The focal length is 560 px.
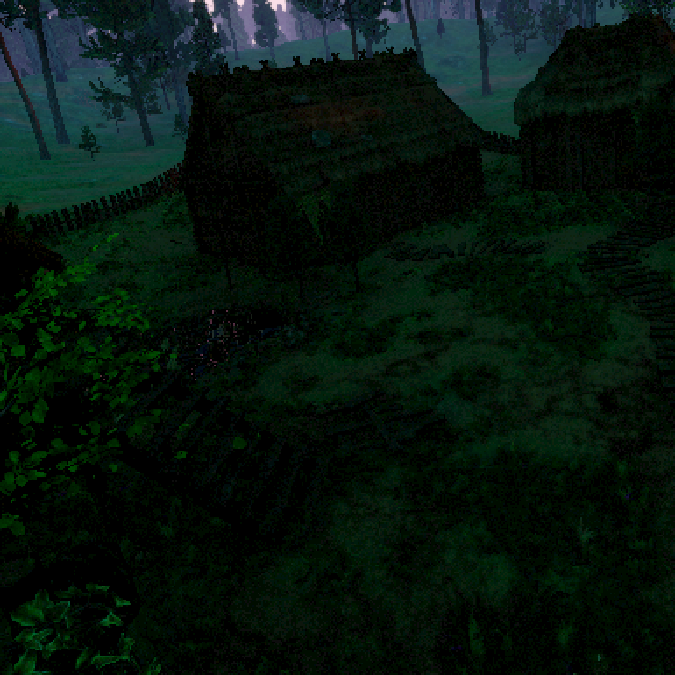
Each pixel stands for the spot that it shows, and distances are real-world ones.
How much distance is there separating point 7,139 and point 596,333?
81.3 meters

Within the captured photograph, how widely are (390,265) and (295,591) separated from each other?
1482cm

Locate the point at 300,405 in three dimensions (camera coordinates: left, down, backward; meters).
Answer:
(0.63, 1.19, -10.40)

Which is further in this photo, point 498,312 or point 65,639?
point 498,312

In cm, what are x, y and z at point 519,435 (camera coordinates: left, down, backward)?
(-288, 151, -880)

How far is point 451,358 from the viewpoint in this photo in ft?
37.8

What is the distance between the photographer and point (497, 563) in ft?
21.3

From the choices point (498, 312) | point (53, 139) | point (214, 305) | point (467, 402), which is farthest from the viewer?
point (53, 139)

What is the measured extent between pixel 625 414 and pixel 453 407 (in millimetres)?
2759

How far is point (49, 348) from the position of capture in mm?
5486

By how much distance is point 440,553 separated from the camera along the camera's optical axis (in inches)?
273

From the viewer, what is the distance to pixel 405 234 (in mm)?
24675

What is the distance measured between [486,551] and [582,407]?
11.8ft

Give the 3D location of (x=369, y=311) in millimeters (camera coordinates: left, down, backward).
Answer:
(-957, -811, -16273)

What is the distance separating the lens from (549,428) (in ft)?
28.9

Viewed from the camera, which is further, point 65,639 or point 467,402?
point 467,402

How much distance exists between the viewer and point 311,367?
43.9 feet

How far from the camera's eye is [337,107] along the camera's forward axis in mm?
23882

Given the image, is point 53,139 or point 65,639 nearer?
point 65,639

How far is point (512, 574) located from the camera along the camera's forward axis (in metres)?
6.32

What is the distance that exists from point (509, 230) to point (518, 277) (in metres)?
6.00

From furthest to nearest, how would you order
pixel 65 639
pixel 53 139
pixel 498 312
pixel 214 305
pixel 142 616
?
pixel 53 139, pixel 214 305, pixel 498 312, pixel 142 616, pixel 65 639

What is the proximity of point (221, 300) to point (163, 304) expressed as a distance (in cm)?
231
